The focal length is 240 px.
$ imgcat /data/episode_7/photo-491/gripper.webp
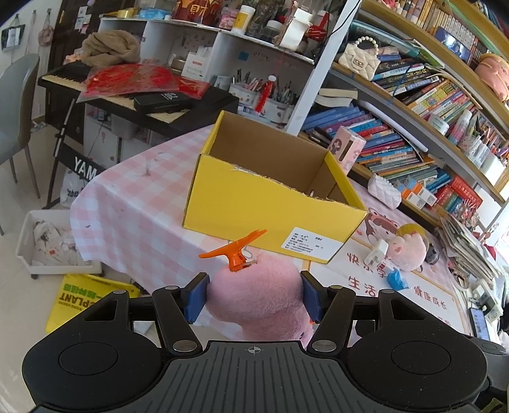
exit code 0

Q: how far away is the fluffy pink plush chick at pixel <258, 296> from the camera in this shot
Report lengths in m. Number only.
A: 0.121
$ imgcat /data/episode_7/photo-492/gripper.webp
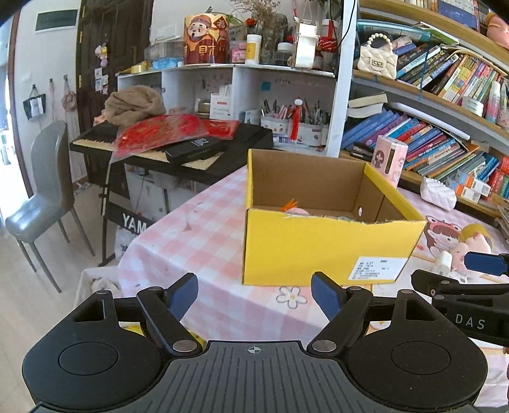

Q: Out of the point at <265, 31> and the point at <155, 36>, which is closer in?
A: point at <265, 31>
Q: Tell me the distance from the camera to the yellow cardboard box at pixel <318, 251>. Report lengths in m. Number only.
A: 0.269
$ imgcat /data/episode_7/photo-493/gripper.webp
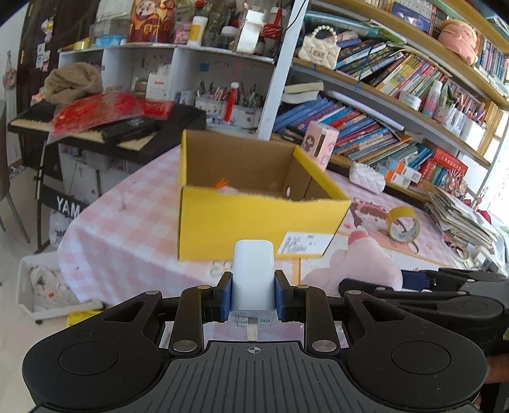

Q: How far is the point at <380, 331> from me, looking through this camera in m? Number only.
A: 0.062
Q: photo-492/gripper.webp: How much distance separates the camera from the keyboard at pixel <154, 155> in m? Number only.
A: 0.659
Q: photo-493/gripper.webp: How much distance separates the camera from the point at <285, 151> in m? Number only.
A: 0.477
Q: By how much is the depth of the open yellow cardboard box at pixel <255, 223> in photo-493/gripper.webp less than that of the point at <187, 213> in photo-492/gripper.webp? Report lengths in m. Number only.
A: 0.134
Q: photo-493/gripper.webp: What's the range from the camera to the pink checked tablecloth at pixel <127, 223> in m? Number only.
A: 0.338
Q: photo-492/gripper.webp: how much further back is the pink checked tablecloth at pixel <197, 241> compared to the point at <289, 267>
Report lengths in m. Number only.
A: 0.085
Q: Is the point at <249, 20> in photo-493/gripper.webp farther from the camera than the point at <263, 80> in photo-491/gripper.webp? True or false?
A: False
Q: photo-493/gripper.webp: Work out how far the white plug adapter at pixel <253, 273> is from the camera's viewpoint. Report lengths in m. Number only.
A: 0.131
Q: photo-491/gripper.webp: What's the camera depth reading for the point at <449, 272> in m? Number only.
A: 0.544
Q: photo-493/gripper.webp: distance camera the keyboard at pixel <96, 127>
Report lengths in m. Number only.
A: 0.568
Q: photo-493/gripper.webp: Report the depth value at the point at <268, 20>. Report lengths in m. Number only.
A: 0.620
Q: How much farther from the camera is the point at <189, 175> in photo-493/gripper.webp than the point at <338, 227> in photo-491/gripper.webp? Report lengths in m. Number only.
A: 0.135
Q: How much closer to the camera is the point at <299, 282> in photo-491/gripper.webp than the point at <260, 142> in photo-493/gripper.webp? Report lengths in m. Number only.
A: 0.324
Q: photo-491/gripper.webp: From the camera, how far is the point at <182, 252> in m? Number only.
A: 0.318
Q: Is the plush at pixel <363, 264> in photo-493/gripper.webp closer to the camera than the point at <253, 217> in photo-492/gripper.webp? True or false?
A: True
